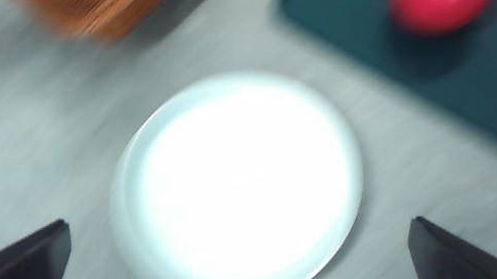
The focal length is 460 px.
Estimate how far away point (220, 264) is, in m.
0.341
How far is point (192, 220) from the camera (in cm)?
36.0
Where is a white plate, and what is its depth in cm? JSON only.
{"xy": [238, 180], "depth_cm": 36.8}
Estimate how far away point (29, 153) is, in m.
0.419
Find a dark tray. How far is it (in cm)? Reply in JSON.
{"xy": [491, 73], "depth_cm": 36.7}
